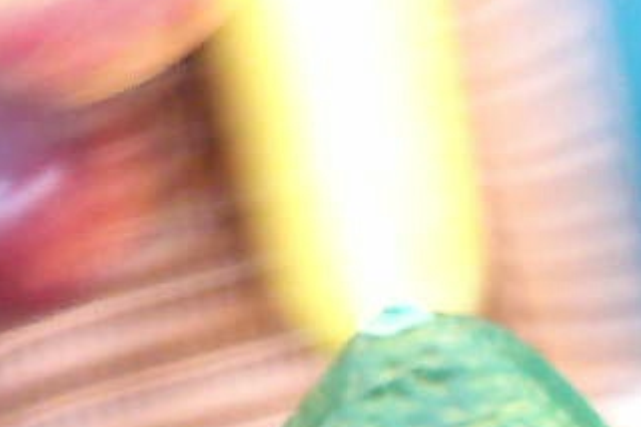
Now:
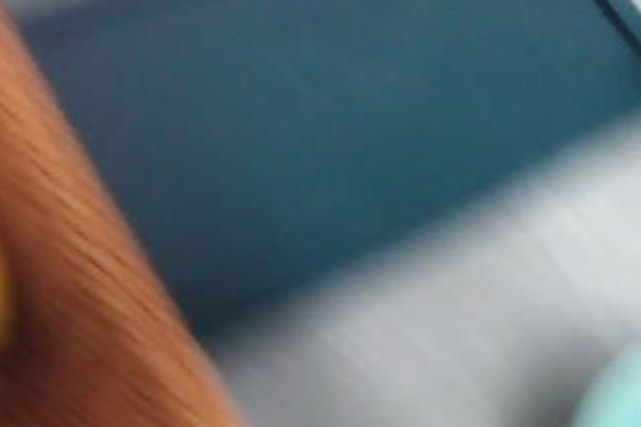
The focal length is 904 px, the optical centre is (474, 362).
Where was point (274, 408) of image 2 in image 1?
out of view
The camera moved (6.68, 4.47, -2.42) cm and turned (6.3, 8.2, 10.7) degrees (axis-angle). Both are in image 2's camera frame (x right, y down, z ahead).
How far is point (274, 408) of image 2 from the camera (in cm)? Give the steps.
In image 1: out of view, so can't triangulate
Depth ~ 32.0 cm
